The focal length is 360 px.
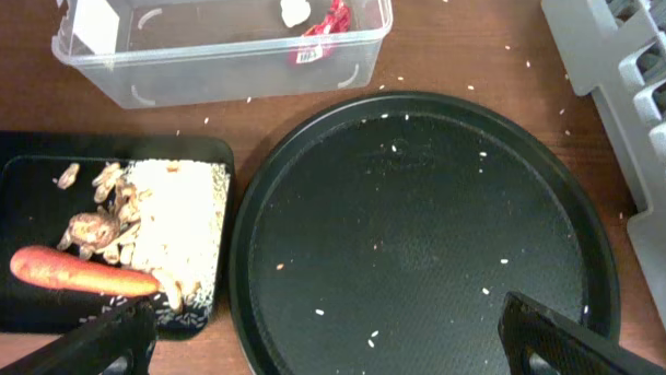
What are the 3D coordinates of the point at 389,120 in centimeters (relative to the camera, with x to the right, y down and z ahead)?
(6.4, -7.5, 40.3)

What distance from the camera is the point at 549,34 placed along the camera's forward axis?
45.8 cm

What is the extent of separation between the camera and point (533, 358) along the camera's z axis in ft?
0.271

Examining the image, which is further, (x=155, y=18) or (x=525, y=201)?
(x=155, y=18)

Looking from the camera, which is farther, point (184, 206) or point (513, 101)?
point (513, 101)

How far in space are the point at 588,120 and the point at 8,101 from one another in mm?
680

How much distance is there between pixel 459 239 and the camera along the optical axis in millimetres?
358

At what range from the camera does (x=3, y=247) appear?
346mm

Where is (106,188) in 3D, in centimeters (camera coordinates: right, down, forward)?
(-23.5, 0.1, 36.5)

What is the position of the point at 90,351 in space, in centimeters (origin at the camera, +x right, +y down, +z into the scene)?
(-4.8, 3.3, 6.9)

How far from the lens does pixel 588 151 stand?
0.399 meters

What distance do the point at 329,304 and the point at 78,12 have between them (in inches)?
14.91

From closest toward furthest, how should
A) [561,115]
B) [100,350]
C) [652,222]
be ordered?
1. [100,350]
2. [652,222]
3. [561,115]

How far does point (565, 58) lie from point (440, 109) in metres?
0.184

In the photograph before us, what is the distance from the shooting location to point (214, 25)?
0.453m

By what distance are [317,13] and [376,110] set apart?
16.6 cm

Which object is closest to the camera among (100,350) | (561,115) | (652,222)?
(100,350)

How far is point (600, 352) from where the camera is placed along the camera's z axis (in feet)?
0.208

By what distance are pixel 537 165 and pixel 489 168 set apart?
5.2 centimetres

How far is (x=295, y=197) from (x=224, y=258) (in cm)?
9.2

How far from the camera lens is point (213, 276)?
1.099 ft

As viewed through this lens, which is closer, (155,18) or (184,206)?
(184,206)

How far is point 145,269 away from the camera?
33.5 cm
